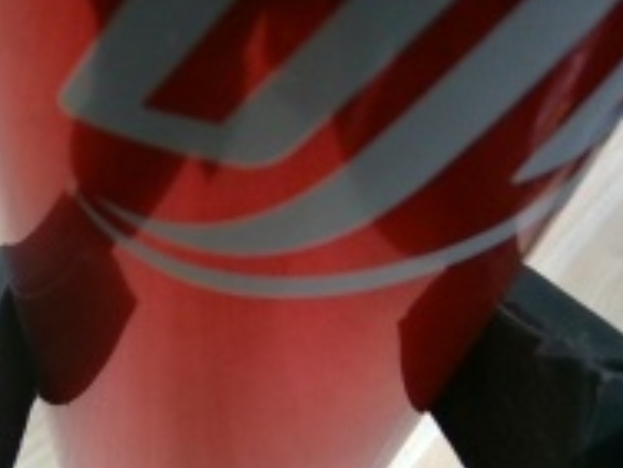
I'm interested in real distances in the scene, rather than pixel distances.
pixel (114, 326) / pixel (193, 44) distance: 1.2 in.
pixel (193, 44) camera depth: 1.6 in.
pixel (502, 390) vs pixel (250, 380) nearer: Pixel (250, 380).
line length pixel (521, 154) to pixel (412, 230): 0.3 in.
